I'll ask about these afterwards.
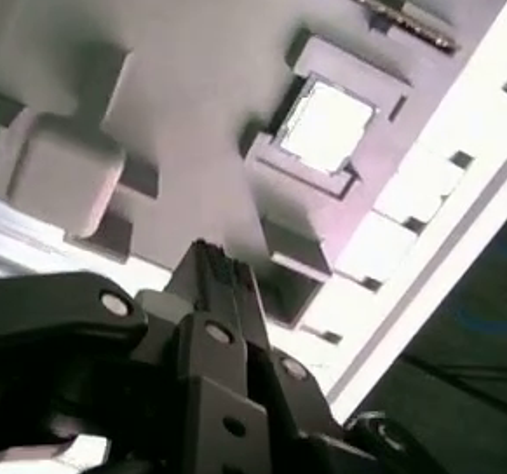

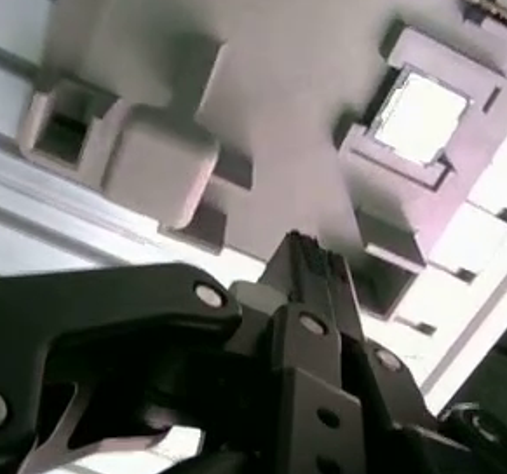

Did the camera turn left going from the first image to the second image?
yes
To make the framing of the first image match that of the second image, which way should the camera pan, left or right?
left
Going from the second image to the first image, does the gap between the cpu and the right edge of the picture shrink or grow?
grow
